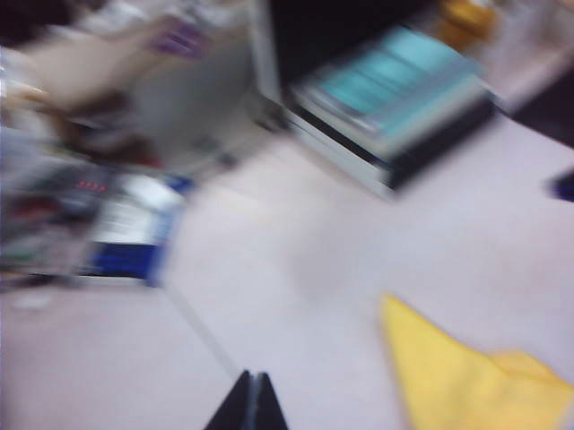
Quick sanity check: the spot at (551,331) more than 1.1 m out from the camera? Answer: Nope.
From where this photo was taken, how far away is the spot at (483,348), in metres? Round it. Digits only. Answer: 0.46
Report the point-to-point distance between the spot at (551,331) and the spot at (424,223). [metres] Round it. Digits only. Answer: 0.20
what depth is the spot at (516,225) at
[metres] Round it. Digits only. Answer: 0.57
